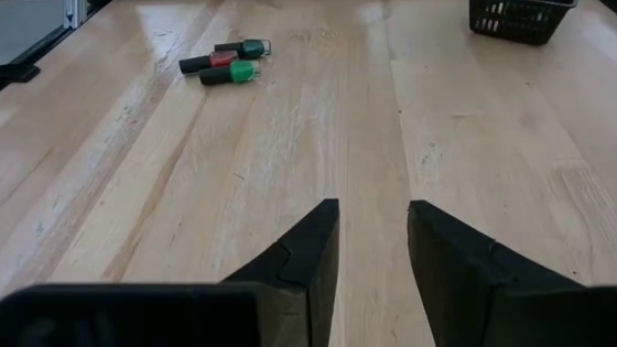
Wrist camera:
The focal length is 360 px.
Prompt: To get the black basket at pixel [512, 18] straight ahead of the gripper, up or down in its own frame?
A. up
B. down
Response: A.

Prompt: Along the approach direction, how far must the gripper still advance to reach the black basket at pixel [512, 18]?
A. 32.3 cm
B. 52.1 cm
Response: A.

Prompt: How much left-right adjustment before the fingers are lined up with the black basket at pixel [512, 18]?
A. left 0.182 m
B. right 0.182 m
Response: B.

